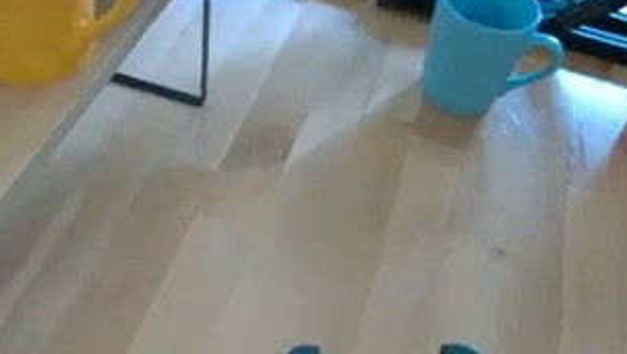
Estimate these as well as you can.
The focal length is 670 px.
- Need to know the nearer one: the spot at <429, 334> or the spot at <342, 7>.
= spot at <429, 334>
- What's the depth to the spot at <65, 299>, in mm? Just the number.
= 443
- distance camera the spot at <90, 301>
(in mm) Just the number.
= 444
